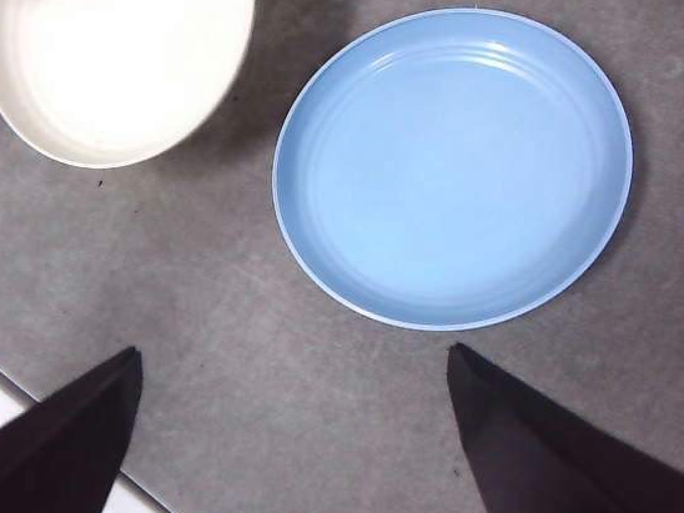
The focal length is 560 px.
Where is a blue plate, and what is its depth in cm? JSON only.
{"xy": [452, 161], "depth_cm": 34.5}
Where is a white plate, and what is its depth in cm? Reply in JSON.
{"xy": [114, 44], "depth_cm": 38.5}
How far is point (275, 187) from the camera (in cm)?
35.3
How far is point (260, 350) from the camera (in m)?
0.350
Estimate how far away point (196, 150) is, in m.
0.411
